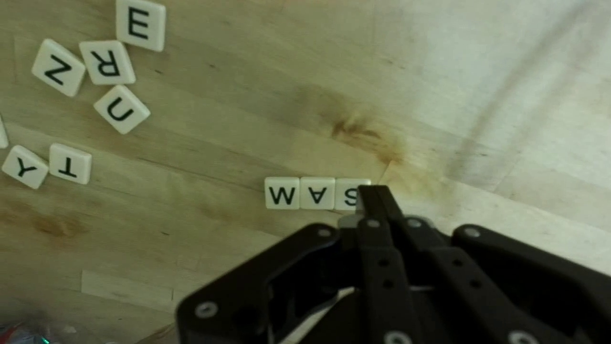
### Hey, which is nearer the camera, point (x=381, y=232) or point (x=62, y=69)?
Point (x=381, y=232).

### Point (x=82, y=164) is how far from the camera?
181 mm.

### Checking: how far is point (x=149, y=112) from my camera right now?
168 mm.

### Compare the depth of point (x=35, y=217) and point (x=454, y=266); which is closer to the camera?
Point (x=454, y=266).

